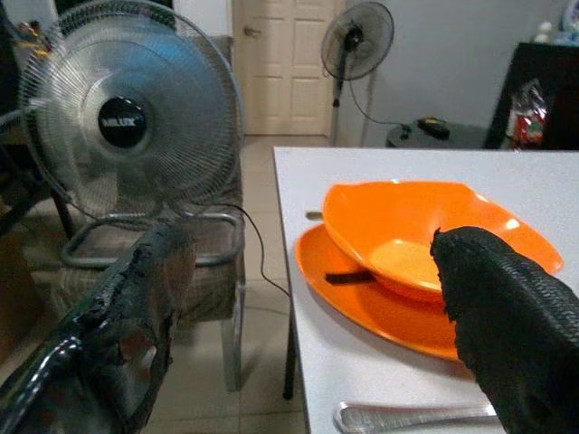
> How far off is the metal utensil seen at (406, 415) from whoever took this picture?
21.8 centimeters
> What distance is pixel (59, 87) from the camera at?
72.8 centimeters
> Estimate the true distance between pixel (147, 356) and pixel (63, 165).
87.4 centimeters
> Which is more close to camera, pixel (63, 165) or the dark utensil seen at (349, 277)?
the dark utensil seen at (349, 277)
